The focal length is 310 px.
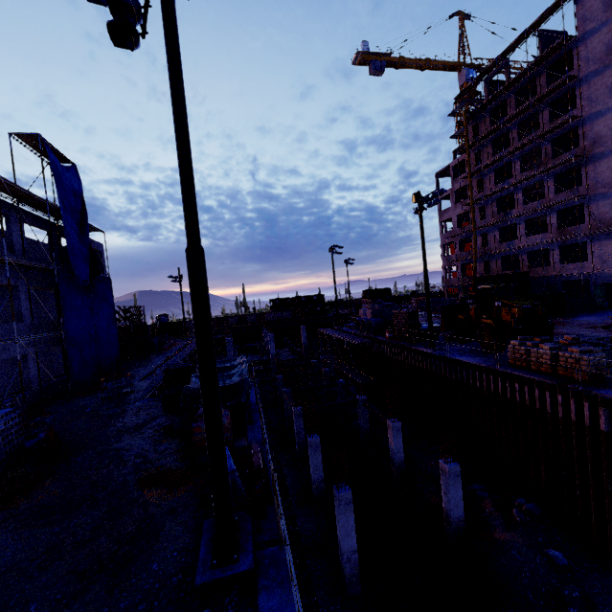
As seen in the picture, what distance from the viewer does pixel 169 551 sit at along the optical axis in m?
5.82

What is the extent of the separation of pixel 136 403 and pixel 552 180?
46.1m

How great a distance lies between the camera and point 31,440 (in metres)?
11.9

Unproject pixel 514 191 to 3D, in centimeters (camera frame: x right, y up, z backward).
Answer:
(2581, 1417, -3795)

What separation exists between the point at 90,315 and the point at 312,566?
2101cm

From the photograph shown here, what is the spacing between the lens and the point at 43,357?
25.4 meters

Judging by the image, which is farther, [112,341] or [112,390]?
[112,341]

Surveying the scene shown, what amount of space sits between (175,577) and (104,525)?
2.97m

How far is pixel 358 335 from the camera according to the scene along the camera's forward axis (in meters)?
34.0

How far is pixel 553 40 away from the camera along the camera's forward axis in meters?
35.4

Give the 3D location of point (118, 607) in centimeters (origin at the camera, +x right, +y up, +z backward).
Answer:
(-301, -485, -491)

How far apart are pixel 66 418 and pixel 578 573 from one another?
22133 millimetres

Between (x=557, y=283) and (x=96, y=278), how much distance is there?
47097 millimetres

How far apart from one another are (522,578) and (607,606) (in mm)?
2308

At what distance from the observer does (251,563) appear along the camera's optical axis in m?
5.34

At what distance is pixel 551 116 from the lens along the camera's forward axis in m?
35.4

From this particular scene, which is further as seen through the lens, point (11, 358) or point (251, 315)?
point (251, 315)

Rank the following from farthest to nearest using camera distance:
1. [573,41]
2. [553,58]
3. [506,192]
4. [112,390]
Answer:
[506,192]
[553,58]
[573,41]
[112,390]

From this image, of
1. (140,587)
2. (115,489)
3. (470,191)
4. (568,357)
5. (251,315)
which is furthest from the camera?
(251,315)

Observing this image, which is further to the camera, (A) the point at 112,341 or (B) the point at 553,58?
(B) the point at 553,58

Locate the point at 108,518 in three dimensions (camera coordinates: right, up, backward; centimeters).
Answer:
(-468, -505, -725)

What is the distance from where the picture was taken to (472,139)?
45.8 metres

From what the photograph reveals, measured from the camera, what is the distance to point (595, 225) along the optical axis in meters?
31.5
